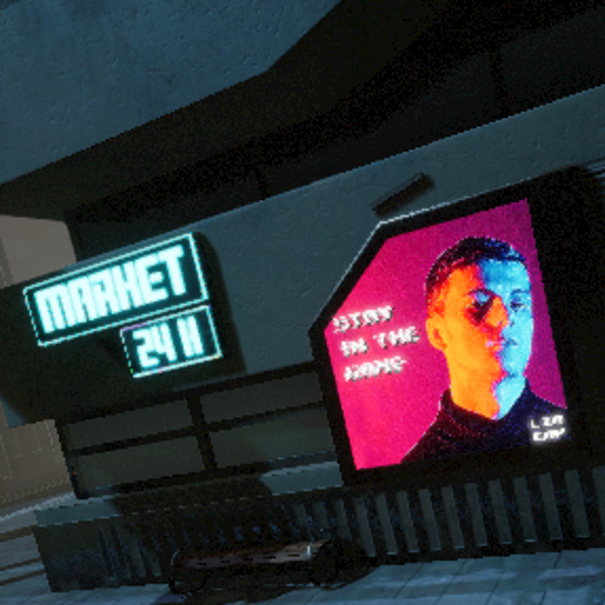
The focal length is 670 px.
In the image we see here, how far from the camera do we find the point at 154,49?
6986 millimetres

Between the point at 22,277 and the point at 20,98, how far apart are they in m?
51.4

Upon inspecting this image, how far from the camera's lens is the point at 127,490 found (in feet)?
25.7

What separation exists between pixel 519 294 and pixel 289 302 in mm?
2118

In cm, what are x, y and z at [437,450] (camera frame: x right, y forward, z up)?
(119, 571, -131)

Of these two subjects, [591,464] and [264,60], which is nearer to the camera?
[591,464]

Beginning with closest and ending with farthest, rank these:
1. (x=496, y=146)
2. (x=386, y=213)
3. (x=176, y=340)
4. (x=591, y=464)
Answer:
(x=591, y=464) < (x=496, y=146) < (x=386, y=213) < (x=176, y=340)

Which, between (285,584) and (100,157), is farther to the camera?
(100,157)

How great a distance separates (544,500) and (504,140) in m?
2.90

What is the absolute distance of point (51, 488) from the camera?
21.3 m

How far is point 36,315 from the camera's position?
7.75 meters

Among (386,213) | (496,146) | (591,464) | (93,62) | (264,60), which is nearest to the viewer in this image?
(591,464)

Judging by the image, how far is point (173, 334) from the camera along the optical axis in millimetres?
6891

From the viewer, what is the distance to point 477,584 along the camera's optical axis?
488 cm

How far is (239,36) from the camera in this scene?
21.5ft

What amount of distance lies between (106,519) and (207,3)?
5.22m

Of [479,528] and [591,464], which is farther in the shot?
[479,528]

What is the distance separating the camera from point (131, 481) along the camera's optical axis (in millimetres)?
7898

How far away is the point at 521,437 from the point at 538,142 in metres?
2.32

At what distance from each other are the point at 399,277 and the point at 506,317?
995 millimetres

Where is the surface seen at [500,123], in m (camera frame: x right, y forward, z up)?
(1.57, 5.42, 1.35)

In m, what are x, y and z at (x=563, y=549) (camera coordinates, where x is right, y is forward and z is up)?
(2.18, 5.12, -2.05)

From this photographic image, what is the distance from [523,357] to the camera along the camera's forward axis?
5.33 meters
